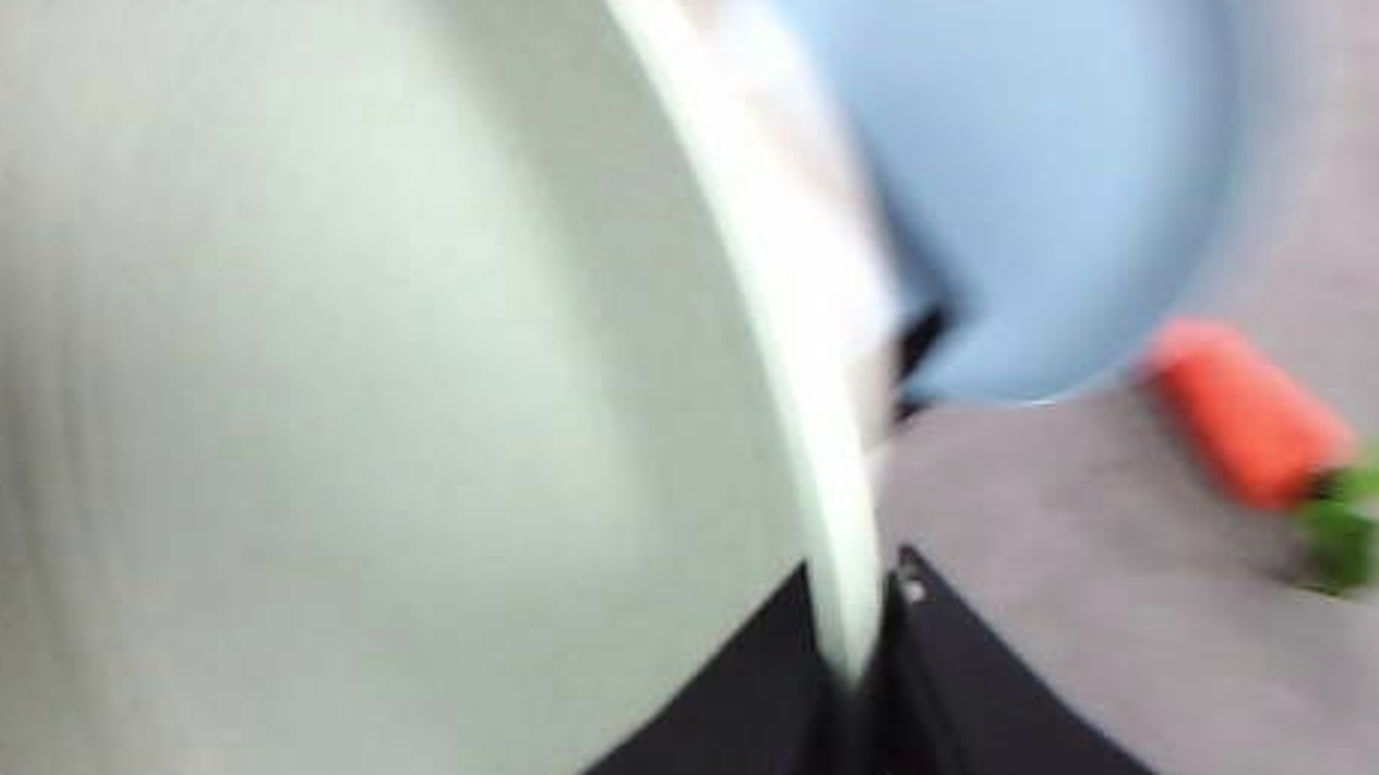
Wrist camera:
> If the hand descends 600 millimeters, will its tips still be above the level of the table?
nope
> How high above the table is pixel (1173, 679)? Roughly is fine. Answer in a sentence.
Relative to the table, the height of pixel (1173, 679) is 0 millimeters.
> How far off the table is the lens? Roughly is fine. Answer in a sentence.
The lens's height over the table is 430 millimeters.
